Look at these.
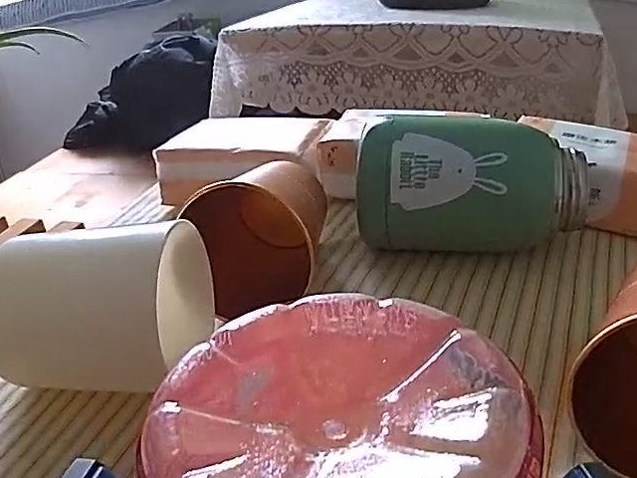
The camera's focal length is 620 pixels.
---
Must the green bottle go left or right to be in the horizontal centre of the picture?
left
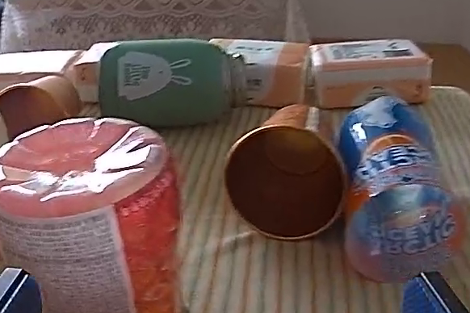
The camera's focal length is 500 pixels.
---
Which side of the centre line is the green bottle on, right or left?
left
